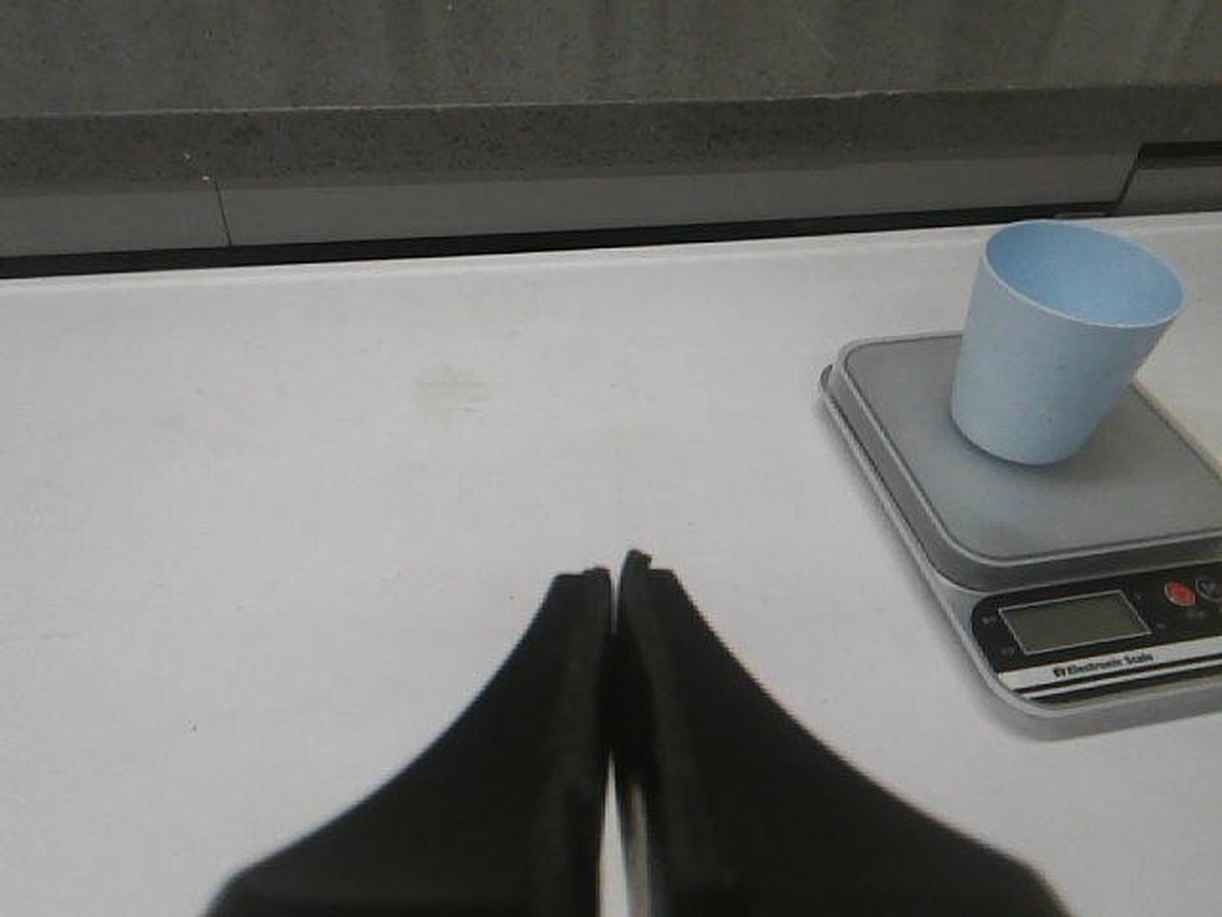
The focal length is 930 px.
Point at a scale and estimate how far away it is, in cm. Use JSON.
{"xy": [1146, 518], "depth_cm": 38.8}
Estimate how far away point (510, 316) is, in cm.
53.9
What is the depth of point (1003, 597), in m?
0.374
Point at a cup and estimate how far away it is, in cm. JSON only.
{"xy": [1054, 339], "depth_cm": 35.4}
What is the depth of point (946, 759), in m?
0.340
